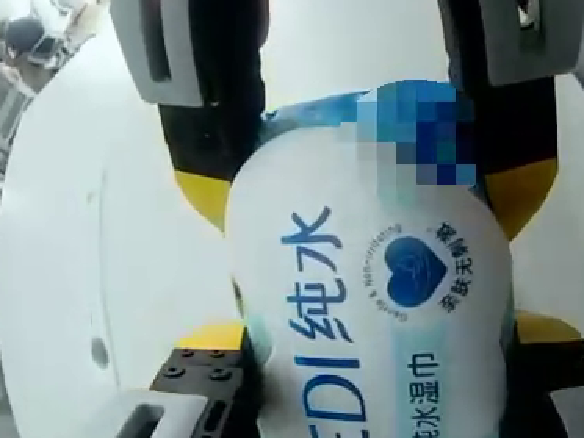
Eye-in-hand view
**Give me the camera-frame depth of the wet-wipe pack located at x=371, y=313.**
The wet-wipe pack located at x=371, y=313 sits about 0.071 m away.

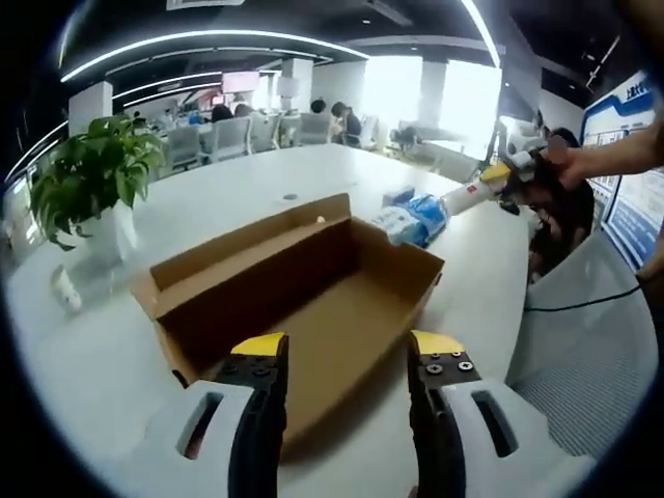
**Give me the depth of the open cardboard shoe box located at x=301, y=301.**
The open cardboard shoe box located at x=301, y=301 sits about 0.291 m away.

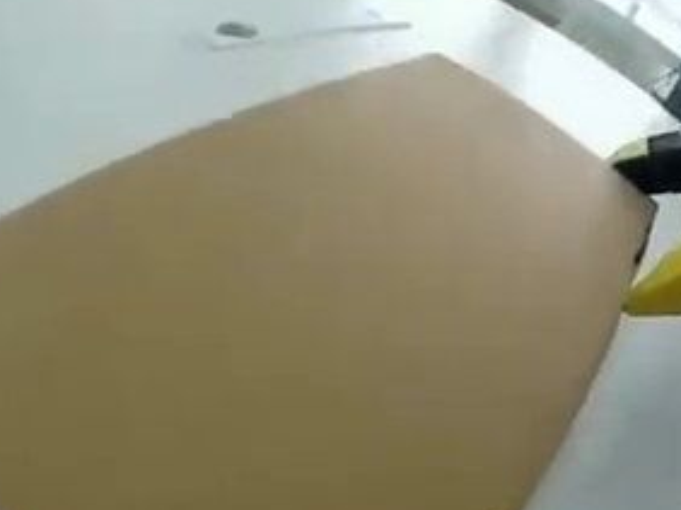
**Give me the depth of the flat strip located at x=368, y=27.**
The flat strip located at x=368, y=27 sits about 0.559 m away.

